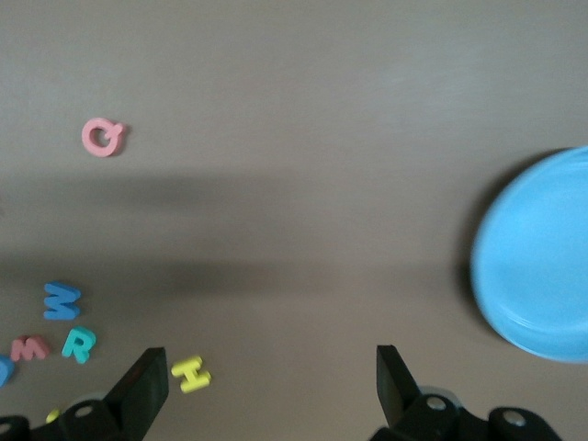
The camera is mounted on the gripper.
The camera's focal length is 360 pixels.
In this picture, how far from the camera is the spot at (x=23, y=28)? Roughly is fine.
Approx. 30 cm

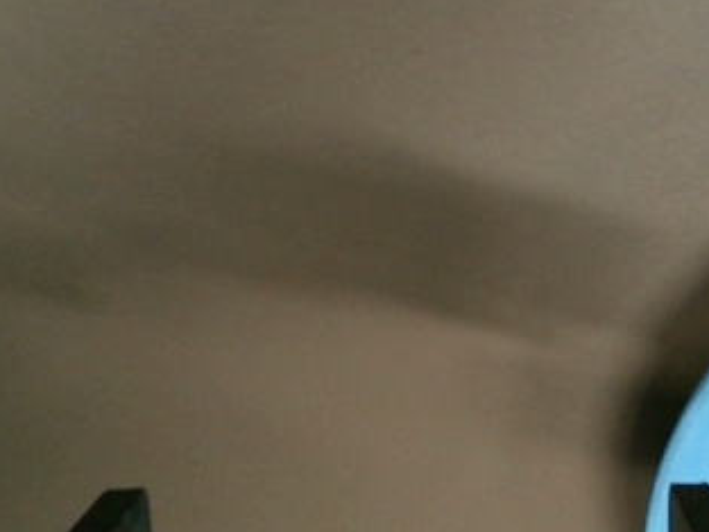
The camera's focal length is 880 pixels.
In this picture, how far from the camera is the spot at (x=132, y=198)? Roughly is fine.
Approx. 23 cm

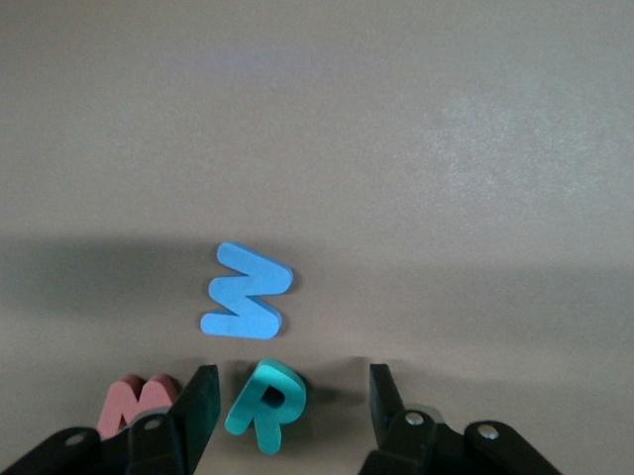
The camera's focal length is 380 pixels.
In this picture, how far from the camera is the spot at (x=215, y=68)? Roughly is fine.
Approx. 16 cm

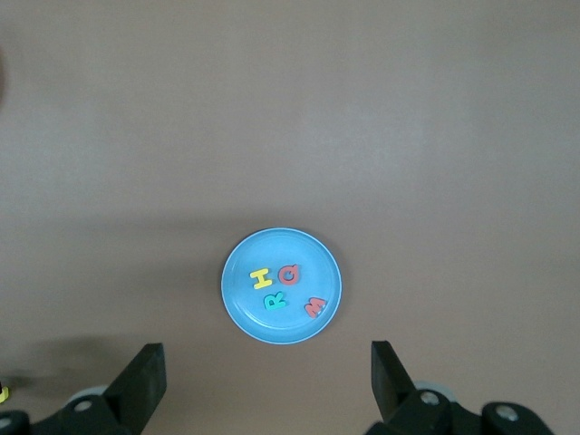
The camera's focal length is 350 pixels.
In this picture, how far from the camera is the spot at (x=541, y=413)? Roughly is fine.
Approx. 62 cm

